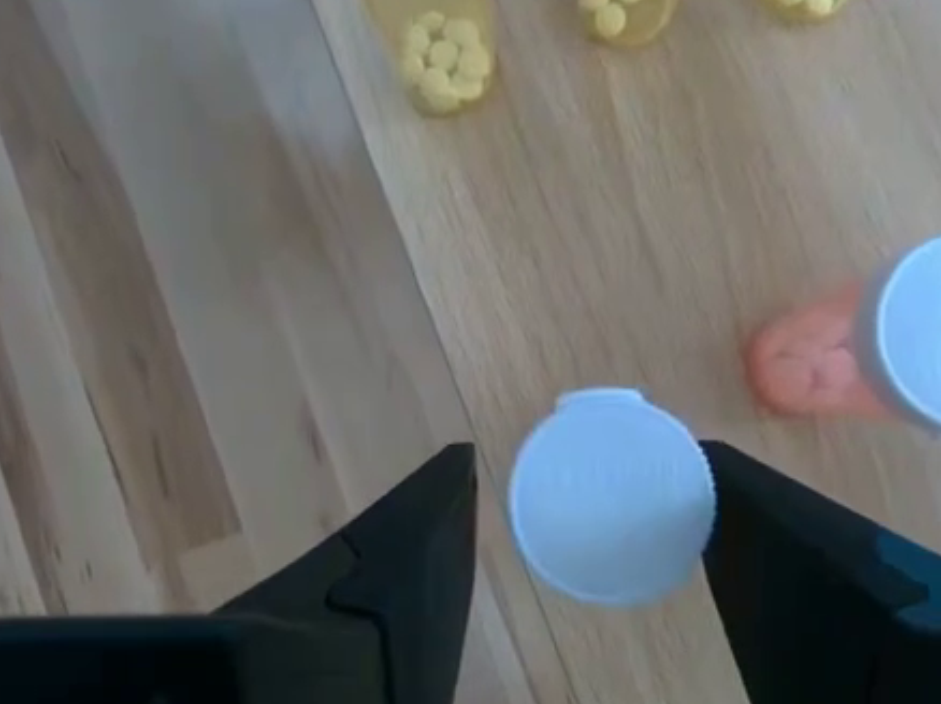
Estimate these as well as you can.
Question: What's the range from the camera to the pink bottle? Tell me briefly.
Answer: 87 millimeters or so.

